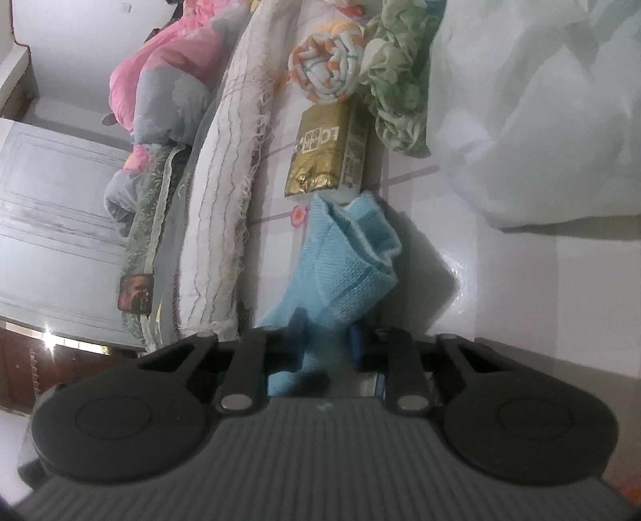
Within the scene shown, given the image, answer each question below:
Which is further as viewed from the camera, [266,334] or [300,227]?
[300,227]

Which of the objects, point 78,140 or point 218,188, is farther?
point 78,140

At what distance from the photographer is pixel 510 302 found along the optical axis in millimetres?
113

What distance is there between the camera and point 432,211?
156 mm

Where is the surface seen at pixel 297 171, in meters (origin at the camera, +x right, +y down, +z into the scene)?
(-0.019, -0.054, 0.198)

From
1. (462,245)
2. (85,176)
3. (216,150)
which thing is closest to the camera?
(462,245)

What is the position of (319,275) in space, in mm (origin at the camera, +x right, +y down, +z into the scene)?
(-2, 10, 120)

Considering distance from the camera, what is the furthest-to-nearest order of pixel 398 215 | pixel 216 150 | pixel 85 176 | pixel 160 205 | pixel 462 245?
pixel 85 176, pixel 160 205, pixel 216 150, pixel 398 215, pixel 462 245

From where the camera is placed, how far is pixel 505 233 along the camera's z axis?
0.397 feet

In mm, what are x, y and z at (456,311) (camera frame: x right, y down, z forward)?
(64, 30, 133)

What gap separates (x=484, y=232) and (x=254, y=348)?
115 millimetres

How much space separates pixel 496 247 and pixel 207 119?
1.604ft

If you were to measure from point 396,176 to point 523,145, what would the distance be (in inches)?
4.19

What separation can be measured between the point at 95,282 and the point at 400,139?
2817 mm

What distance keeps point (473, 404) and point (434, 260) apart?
4.10 inches

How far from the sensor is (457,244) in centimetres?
14.0

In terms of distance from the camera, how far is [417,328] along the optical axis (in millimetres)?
148

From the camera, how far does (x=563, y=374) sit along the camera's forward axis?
8.6 centimetres

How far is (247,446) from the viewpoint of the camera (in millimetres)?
45

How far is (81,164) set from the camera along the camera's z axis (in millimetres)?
2049

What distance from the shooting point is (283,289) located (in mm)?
243

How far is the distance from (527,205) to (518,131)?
0.032m

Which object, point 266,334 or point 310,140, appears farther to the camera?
point 310,140
